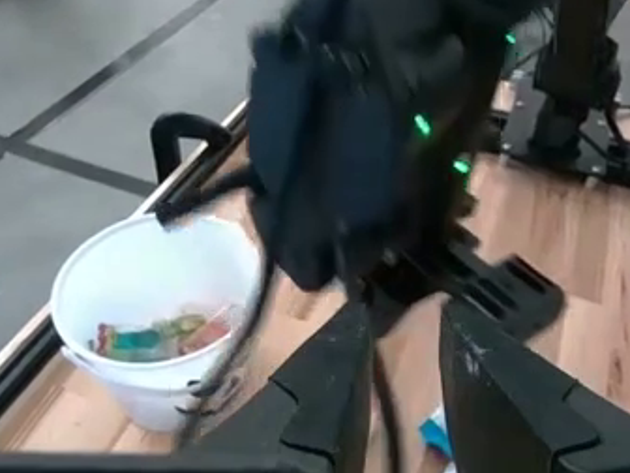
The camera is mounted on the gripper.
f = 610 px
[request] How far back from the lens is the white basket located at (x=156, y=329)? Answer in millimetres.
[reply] 500 millimetres.
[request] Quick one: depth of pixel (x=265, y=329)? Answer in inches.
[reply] I'd estimate 21.9 inches.
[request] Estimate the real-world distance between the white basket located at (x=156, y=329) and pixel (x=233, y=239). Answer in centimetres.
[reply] That's roughly 9.9 centimetres.
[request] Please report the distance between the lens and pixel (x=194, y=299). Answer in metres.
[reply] Estimated at 0.520 metres.
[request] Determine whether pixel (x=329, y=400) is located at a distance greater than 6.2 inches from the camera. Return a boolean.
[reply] False
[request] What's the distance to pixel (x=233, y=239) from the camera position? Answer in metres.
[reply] It's about 0.481 metres away.
